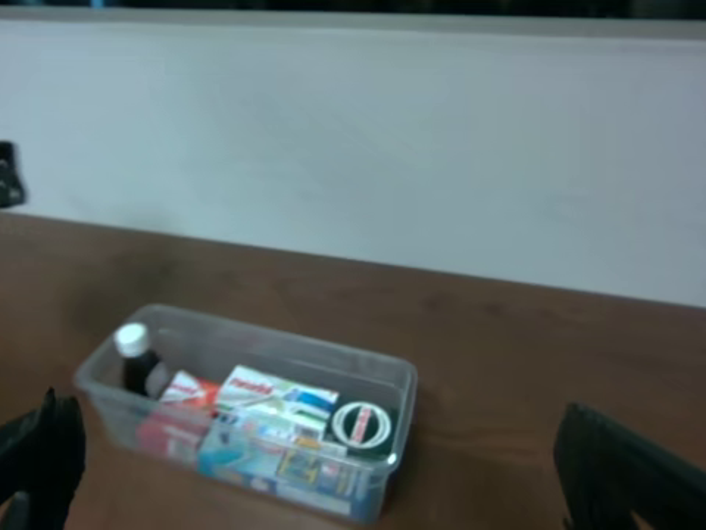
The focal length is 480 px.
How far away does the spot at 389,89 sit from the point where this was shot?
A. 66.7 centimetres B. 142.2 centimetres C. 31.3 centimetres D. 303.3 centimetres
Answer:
A. 66.7 centimetres
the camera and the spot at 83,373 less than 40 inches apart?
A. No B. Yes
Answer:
B. Yes
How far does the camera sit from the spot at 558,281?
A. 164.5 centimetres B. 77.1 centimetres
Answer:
B. 77.1 centimetres
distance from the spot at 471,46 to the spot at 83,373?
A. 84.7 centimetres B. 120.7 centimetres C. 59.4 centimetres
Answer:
C. 59.4 centimetres
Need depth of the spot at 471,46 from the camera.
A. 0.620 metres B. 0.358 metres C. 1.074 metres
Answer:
A. 0.620 metres
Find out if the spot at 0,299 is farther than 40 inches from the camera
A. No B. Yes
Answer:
A. No
